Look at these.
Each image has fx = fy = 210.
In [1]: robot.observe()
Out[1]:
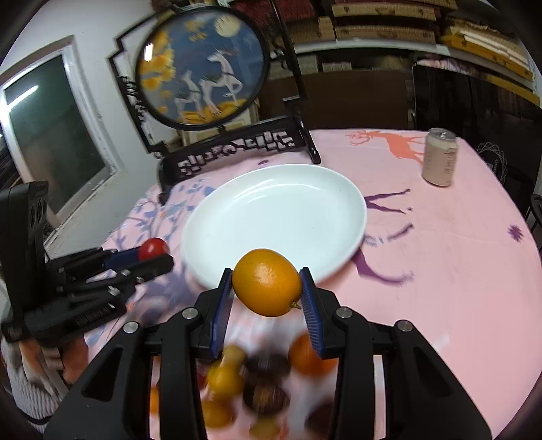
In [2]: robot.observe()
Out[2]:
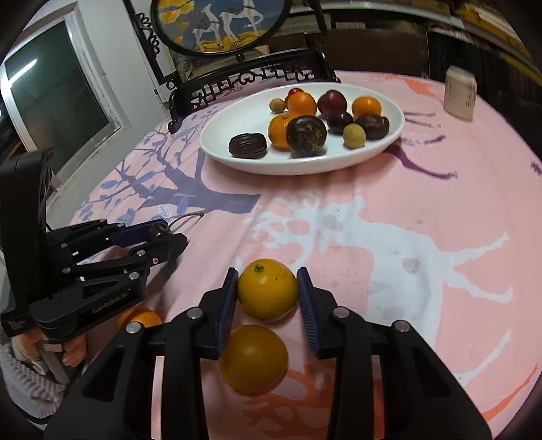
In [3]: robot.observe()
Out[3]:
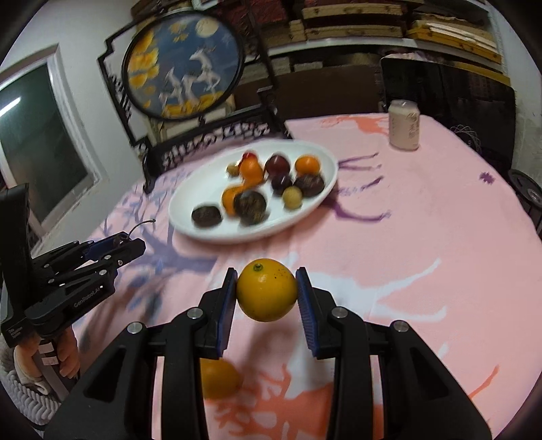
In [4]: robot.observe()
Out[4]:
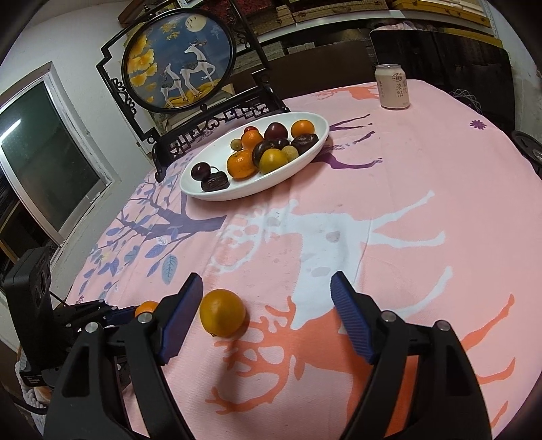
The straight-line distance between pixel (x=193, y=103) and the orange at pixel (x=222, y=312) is 51.2 cm.
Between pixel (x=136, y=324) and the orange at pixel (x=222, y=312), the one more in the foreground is pixel (x=136, y=324).
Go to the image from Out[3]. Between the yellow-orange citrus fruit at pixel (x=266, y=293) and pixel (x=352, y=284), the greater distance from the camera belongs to pixel (x=352, y=284).
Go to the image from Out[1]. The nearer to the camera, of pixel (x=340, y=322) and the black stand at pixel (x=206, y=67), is pixel (x=340, y=322).
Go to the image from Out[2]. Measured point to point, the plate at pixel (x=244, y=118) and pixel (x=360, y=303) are 29.5 cm apart.
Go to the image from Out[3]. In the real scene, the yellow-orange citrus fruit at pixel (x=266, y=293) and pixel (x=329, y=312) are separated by 3.6 cm, point to point.
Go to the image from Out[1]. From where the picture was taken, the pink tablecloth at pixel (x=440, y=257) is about 18.4 cm away.
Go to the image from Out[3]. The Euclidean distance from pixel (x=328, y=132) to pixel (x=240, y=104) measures 86.8 cm.
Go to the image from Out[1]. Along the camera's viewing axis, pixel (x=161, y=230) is 37.7 cm out.
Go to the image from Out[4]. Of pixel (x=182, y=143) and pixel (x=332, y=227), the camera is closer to pixel (x=332, y=227).
